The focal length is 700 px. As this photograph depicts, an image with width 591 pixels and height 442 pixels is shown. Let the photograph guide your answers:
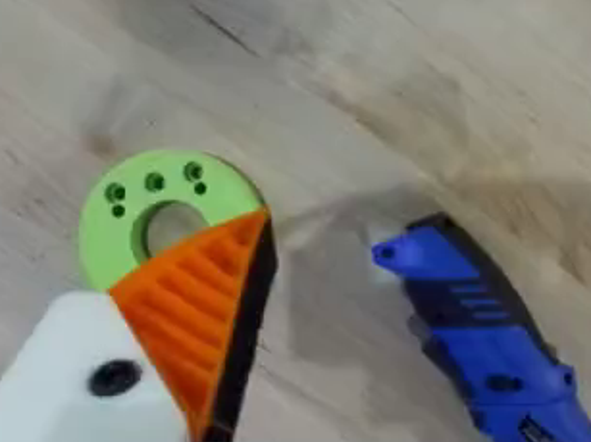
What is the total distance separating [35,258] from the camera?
38.8 centimetres

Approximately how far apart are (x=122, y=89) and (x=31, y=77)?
45 millimetres

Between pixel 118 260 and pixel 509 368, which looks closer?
pixel 509 368

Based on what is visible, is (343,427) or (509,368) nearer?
(509,368)

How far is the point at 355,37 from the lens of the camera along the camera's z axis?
1.228 ft

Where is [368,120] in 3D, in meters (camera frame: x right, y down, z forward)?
(0.039, -0.054, 0.374)

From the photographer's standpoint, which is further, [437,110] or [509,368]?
[437,110]

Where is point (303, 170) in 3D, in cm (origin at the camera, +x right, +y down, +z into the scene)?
(0.5, -2.7, 37.7)

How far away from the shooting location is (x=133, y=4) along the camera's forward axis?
38.3 centimetres

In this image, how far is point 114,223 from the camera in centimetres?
36.4

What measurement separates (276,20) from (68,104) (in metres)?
0.12

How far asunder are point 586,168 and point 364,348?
6.11 inches

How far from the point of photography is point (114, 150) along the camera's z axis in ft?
1.26

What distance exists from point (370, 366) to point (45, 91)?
22.0 cm

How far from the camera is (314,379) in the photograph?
0.38 meters

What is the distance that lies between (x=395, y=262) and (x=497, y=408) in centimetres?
8.6

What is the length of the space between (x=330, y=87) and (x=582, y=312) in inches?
7.22

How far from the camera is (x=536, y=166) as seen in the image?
367mm

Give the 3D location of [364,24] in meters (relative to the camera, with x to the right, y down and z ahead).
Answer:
(0.037, -0.106, 0.374)

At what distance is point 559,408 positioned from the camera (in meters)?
0.33

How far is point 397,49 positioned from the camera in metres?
0.37
